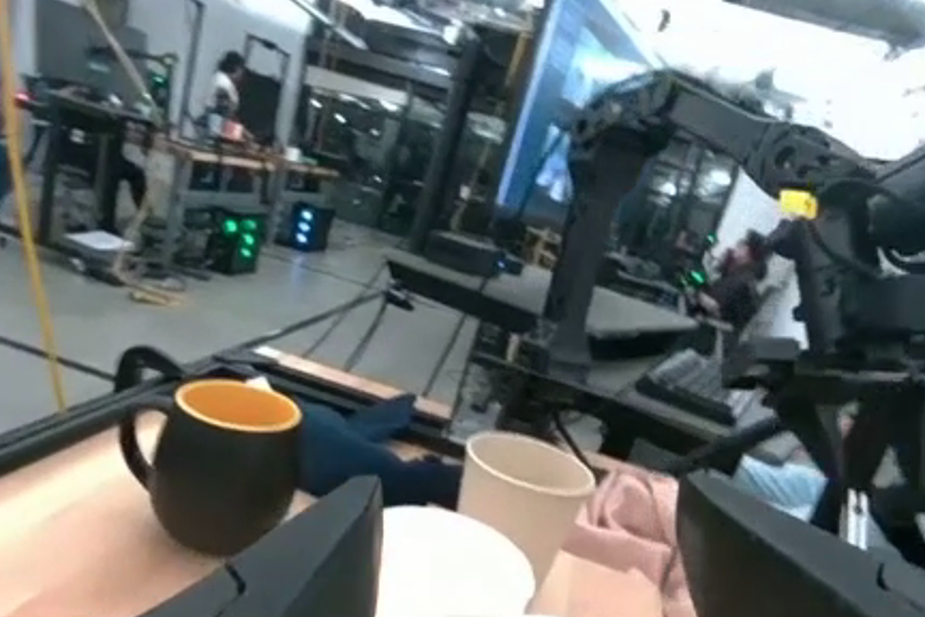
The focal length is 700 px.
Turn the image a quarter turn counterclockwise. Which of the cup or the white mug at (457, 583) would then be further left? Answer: the cup
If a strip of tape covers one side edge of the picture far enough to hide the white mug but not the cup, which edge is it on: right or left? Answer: right
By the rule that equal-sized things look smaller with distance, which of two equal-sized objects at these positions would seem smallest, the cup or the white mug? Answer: the cup
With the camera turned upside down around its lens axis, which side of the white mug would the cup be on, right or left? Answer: right
